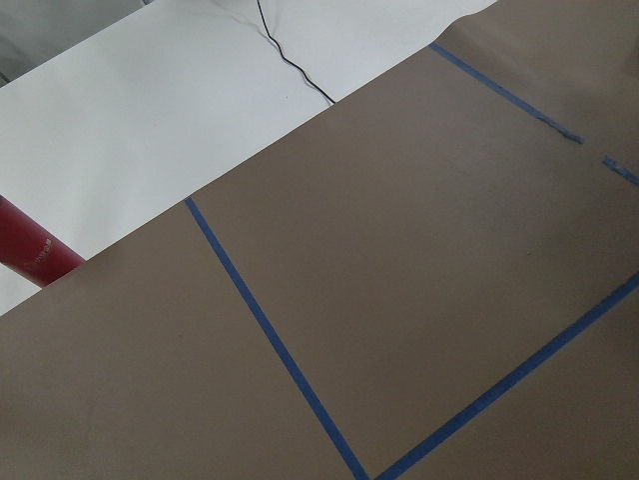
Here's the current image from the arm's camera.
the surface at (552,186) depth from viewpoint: 50.1 cm
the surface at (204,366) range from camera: 47.6 cm
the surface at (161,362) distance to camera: 48.7 cm
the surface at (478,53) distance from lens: 62.4 cm
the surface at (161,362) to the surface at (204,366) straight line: 4.9 cm
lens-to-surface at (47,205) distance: 80.3 cm
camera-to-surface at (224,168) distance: 76.6 cm
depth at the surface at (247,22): 95.5 cm
